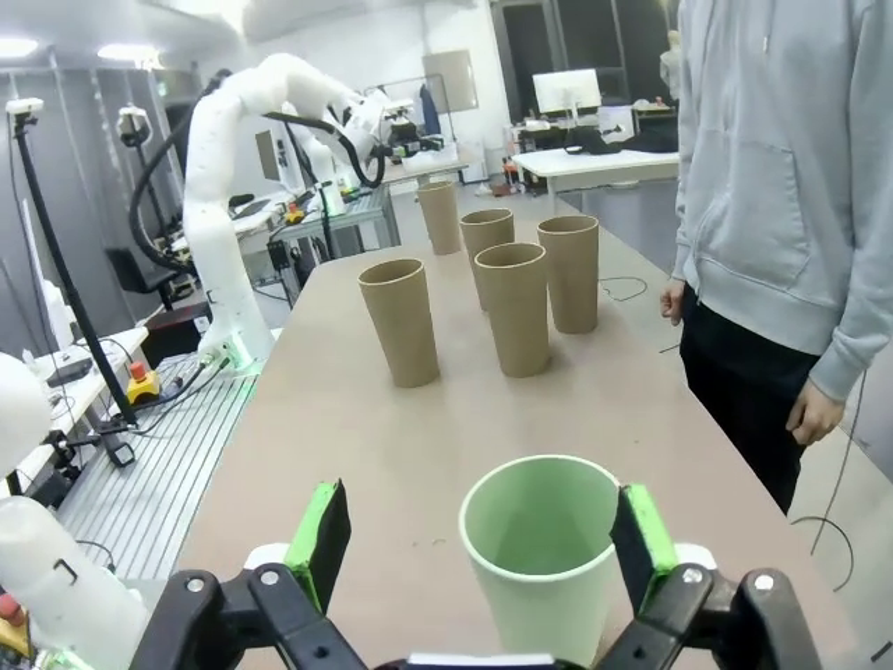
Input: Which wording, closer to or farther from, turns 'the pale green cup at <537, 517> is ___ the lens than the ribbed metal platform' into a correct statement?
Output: Closer to
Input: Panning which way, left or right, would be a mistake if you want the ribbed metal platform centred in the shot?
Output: Right
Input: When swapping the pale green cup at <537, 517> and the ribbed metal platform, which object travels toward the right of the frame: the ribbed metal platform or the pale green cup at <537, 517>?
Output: The ribbed metal platform
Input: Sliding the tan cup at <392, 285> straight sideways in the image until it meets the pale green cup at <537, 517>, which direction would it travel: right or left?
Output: Right
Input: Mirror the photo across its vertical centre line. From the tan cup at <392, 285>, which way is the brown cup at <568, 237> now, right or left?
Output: Left
